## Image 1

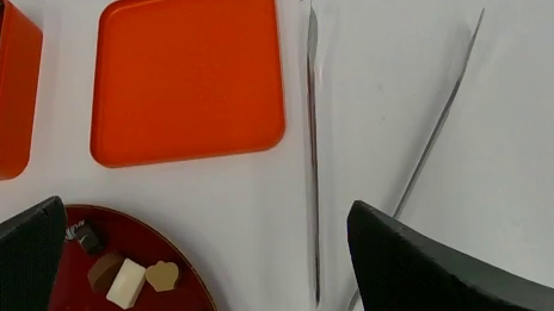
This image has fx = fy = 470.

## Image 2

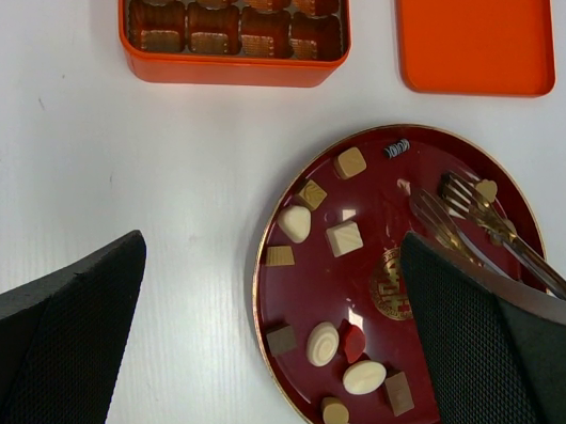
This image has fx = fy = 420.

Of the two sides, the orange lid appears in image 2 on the right.
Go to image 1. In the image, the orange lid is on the left.
